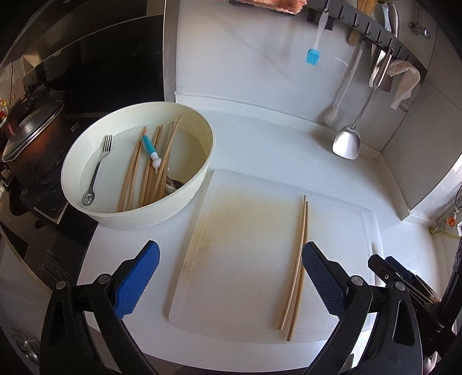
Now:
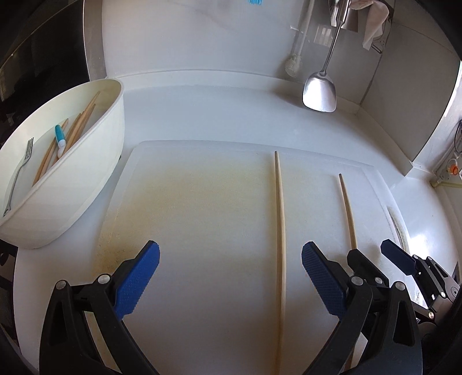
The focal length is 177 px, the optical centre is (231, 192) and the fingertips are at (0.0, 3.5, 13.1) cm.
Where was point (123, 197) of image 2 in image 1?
[210, 208]
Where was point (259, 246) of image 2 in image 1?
[284, 262]
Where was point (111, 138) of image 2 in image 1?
[203, 163]
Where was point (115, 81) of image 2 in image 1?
[196, 111]
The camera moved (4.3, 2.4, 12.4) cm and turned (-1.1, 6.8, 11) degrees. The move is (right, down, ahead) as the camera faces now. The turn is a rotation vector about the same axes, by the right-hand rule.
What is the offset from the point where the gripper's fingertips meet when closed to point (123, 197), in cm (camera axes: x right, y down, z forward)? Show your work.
In image 1: (210, 208)
Lens distortion: too large to triangulate
Depth by eye ~ 14.9 cm
Right of the camera ~ -10.6 cm
Down from the camera ~ 0.4 cm
Offset = (right, down, depth) - fingertips = (-10.6, 0.4, 14.9) - (0.0, 3.5, 13.1) = (-10.6, -3.1, 1.8) cm
Would closing now pinch that exact spot? no
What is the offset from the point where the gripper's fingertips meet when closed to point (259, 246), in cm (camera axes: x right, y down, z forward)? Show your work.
In image 1: (284, 262)
Lens distortion: too large to triangulate
Depth by eye ~ 13.7 cm
Right of the camera ~ 2.3 cm
Down from the camera ~ 4.3 cm
Offset = (right, down, depth) - fingertips = (2.3, 4.3, 13.7) - (0.0, 3.5, 13.1) = (2.3, 0.8, 0.6) cm
Would closing now pinch that exact spot? maybe
